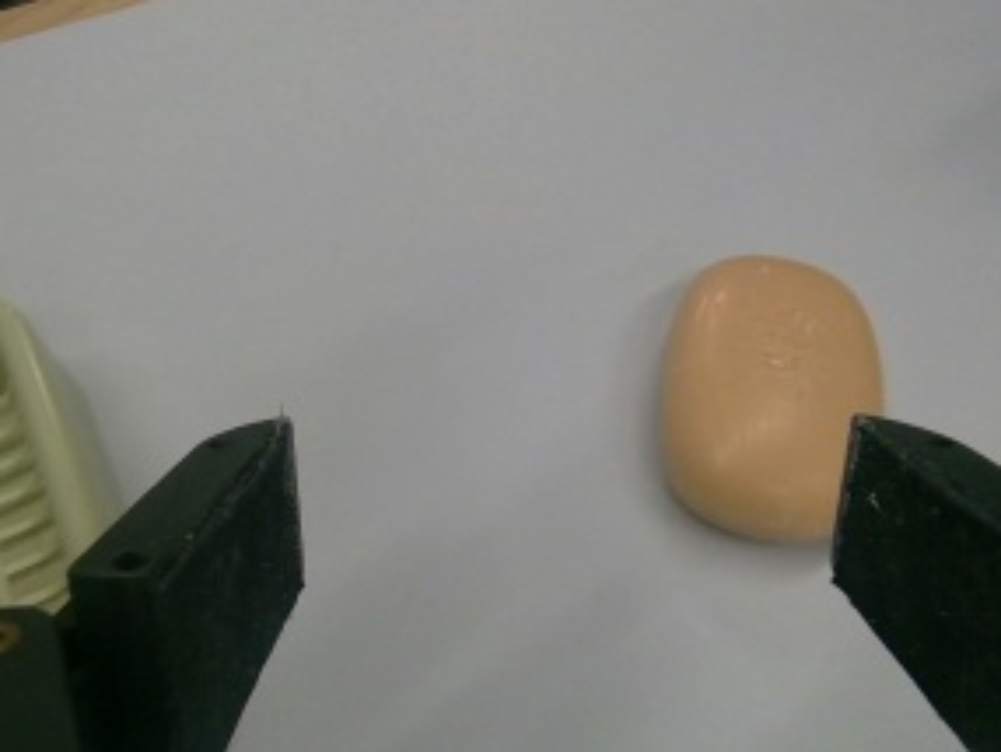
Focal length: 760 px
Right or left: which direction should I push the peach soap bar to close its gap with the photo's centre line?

left

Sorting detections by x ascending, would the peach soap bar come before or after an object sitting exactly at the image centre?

after

